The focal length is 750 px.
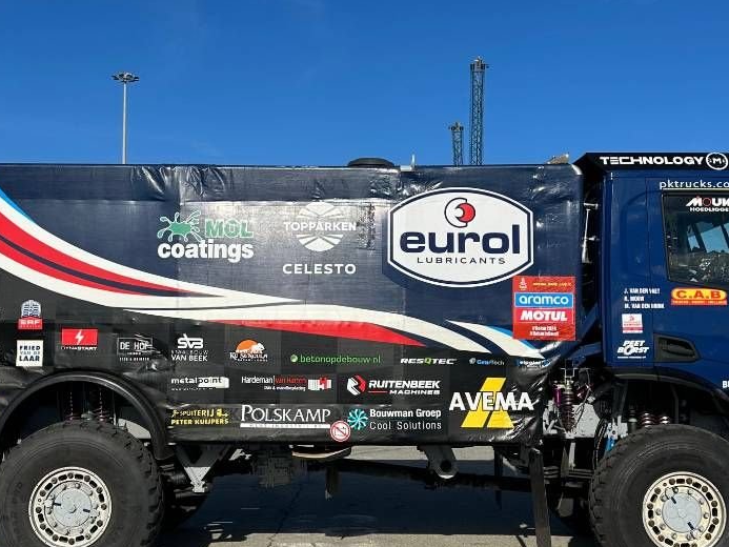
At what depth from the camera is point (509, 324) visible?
5577 millimetres

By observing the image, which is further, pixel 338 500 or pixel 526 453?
pixel 338 500

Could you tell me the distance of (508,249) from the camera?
565cm

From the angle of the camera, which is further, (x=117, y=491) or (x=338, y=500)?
(x=338, y=500)

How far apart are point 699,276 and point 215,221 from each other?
3646 mm

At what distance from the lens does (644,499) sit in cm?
526

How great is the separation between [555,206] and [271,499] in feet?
16.0

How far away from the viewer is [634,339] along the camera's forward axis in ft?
18.0

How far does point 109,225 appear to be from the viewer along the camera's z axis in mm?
5661

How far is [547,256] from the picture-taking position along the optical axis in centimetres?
564

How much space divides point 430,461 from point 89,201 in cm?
333

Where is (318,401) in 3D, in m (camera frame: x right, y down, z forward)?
(-0.35, 0.95, 5.52)

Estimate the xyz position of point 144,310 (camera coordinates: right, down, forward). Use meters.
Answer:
(-1.65, 0.28, 5.57)

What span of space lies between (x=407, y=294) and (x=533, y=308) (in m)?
0.95

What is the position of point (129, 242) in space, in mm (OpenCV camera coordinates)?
(-1779, -234, 5646)

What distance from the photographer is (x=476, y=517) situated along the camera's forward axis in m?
7.58

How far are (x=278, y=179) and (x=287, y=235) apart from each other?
433 mm

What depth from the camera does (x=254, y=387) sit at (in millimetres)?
5530

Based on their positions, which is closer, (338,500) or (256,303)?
(256,303)

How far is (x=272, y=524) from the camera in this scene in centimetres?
728

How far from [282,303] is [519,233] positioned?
187 centimetres
